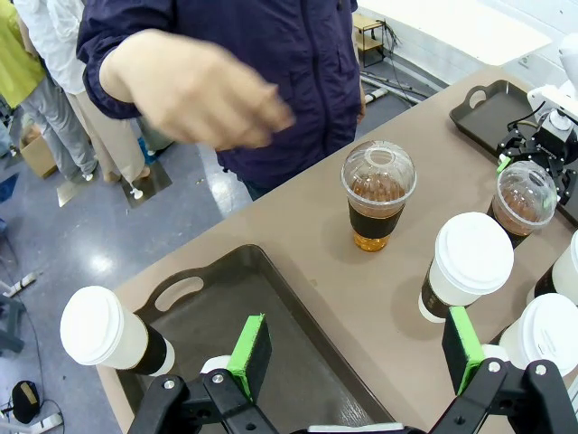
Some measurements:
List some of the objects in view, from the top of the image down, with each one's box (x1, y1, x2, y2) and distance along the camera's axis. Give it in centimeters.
1. dark brown serving tray: [450, 80, 578, 225]; 62.3 cm
2. cardboard box: [20, 126, 57, 178]; 190.5 cm
3. clear plastic cup: [341, 141, 417, 252]; 36.9 cm
4. clear plastic cup: [488, 161, 557, 248]; 31.8 cm
5. white paper coffee cup: [418, 212, 514, 323]; 28.3 cm
6. white paper coffee cup: [527, 231, 578, 305]; 29.9 cm
7. dark brown serving tray: [117, 245, 392, 433]; 39.5 cm
8. white paper coffee cup: [61, 287, 175, 376]; 29.2 cm
9. white paper coffee cup: [499, 294, 578, 376]; 22.8 cm

